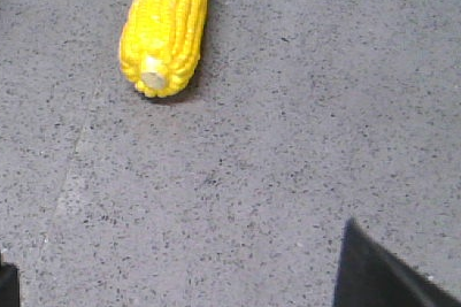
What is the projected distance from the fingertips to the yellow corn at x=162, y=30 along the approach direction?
roughly 9.6 in

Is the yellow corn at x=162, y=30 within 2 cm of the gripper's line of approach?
yes

